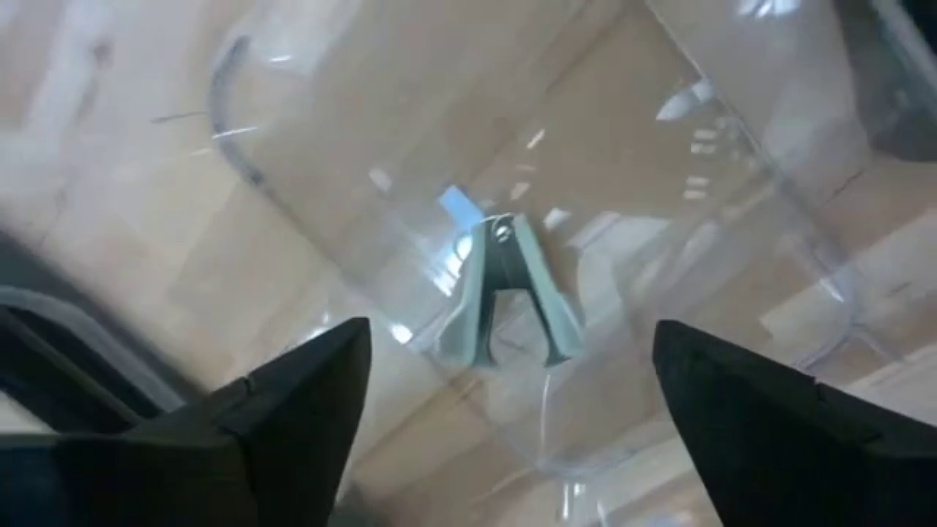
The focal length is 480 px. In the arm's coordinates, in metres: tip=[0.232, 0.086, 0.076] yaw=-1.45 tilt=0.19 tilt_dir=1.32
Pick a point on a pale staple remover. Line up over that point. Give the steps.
Pale staple remover: at (504, 267)
Spot straight below the gripper: (533, 266)
Gap right in the image ≈ -0.010 m
Gap up in the image ≈ -0.001 m
Image right, in the arm's axes = (cos(yaw), sin(yaw)) = (cos(-1.45), sin(-1.45)) = (0.121, -0.993)
Image up, in the arm's axes = (-sin(yaw), cos(yaw)) = (0.993, 0.121)
Move = gap right × image right + gap up × image up = -0.010 × (0.121, -0.993) + (-0.001) × (0.993, 0.121) = (-0.002, 0.010) m
New position = tip + move = (0.232, 0.086) + (-0.002, 0.010) = (0.230, 0.096) m
Distance to move = √((-0.002)² + 0.010²) = 0.010 m
Lined up before the move (within 0.02 m)? 0.010 < 0.02, so yes
